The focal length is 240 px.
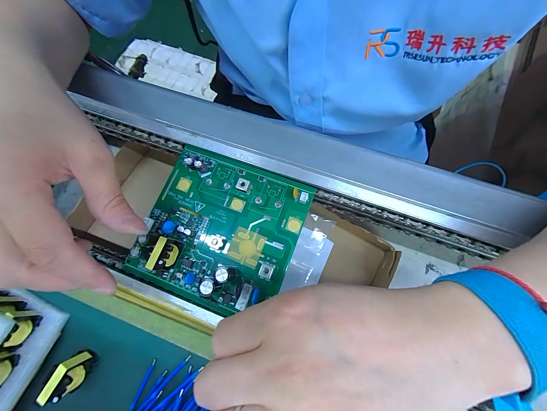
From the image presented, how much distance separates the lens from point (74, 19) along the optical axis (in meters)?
0.24

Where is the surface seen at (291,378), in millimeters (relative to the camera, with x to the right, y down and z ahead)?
(7, 70, 96)

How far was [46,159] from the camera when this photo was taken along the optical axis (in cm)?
12.2

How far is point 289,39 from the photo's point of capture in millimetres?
167

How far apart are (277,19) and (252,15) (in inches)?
0.86

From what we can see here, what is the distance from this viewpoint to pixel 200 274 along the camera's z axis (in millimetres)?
196

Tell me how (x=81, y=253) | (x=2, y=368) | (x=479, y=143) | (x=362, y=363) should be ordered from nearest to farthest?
(x=362, y=363) → (x=81, y=253) → (x=2, y=368) → (x=479, y=143)

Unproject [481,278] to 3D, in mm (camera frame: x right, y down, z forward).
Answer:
(100, 35, 114)

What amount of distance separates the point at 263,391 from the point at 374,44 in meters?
0.22

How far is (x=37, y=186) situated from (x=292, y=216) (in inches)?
6.28

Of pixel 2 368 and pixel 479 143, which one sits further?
pixel 479 143

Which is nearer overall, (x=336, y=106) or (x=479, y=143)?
(x=336, y=106)

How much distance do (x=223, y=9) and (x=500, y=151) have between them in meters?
0.48

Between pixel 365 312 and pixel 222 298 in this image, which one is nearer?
pixel 365 312

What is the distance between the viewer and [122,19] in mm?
247

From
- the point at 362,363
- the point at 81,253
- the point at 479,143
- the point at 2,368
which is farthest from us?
the point at 479,143

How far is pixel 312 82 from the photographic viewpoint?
195 mm

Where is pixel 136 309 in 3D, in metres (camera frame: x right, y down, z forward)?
(-0.102, 0.078, 0.177)

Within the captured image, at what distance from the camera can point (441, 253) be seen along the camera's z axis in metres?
0.29

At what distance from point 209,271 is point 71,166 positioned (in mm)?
116

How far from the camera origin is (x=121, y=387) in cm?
17.0

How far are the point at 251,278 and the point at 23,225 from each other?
137 millimetres

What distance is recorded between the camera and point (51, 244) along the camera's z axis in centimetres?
11.9
